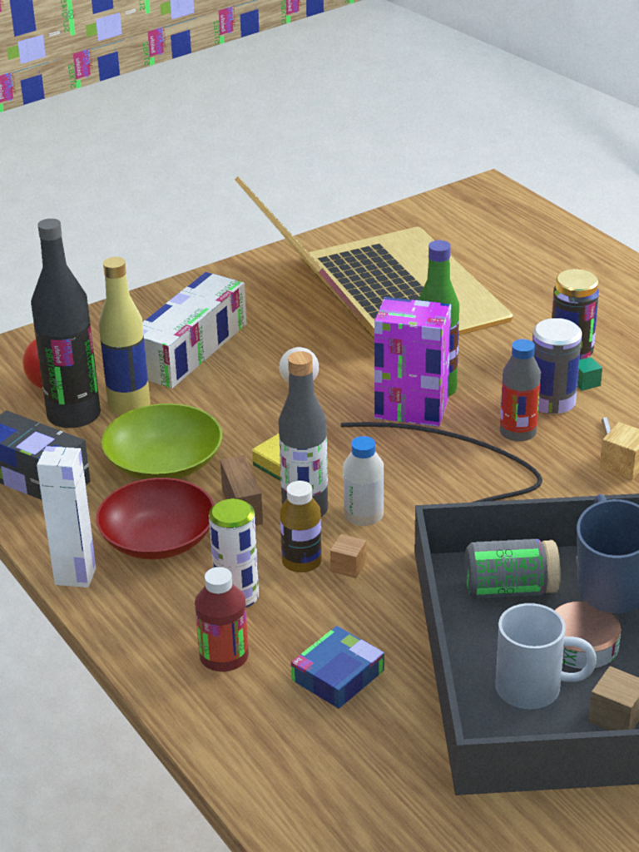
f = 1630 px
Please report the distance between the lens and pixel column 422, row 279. 8.4 feet
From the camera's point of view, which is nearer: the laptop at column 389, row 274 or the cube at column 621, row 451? the cube
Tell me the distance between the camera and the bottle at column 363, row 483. 6.7 feet
